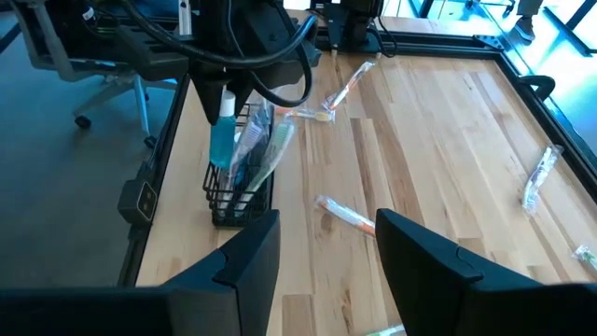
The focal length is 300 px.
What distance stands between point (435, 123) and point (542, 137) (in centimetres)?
22.0

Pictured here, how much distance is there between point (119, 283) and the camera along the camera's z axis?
37.5cm

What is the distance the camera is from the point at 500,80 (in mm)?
701

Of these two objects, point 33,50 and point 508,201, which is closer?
point 508,201

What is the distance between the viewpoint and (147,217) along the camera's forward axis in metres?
0.404

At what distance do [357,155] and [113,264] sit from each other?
3.741ft

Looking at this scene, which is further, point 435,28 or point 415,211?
point 435,28

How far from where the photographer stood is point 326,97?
0.613m

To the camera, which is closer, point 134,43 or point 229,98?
point 134,43

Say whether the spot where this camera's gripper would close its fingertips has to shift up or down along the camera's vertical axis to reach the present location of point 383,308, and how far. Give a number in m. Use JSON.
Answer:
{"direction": "down", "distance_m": 0.162}

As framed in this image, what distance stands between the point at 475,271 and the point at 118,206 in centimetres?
41.7

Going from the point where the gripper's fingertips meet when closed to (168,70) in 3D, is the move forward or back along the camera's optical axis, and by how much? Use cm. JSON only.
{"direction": "forward", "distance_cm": 11.3}

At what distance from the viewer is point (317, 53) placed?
250mm

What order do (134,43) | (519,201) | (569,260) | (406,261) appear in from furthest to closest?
(519,201) → (569,260) → (134,43) → (406,261)

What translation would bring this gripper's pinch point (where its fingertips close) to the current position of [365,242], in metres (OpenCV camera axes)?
(0.077, 0.089, 0.326)

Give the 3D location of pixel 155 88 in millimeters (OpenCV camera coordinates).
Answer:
(-879, -466, 1761)

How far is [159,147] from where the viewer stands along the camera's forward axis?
502mm

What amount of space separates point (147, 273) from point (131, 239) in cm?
5.5

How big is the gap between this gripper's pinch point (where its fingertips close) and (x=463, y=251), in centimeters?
4.6

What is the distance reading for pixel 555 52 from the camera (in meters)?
2.465

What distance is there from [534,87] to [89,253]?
157.2 centimetres

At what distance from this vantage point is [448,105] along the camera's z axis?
63.1cm

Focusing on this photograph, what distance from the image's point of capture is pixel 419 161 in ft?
1.753

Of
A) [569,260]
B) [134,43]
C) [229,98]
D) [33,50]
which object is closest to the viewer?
[134,43]

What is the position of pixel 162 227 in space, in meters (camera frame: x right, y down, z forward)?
(-0.200, 0.084, 0.422)

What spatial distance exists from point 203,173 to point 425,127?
42.0 centimetres

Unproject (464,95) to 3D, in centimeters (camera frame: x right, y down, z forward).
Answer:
(34.9, -15.8, 65.7)
